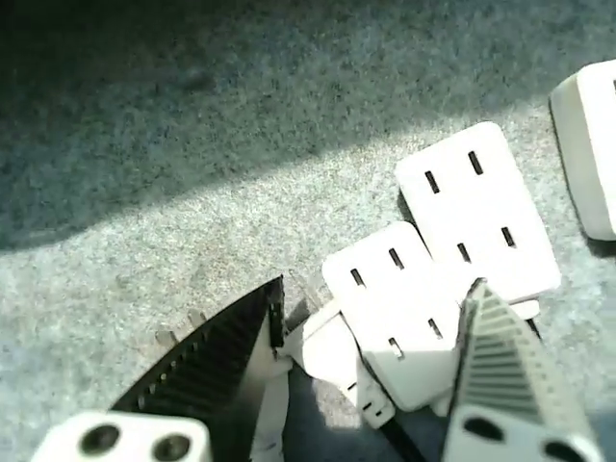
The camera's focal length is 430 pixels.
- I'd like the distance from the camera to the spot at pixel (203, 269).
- 0.140 m
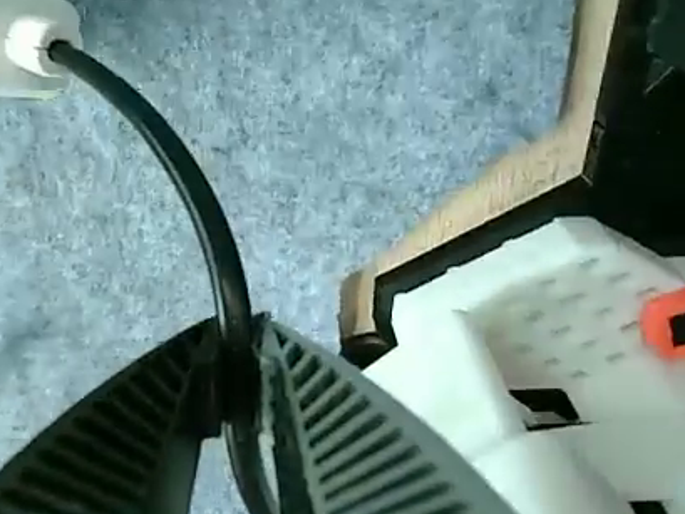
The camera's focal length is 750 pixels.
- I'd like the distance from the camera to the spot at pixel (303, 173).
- 0.183 m
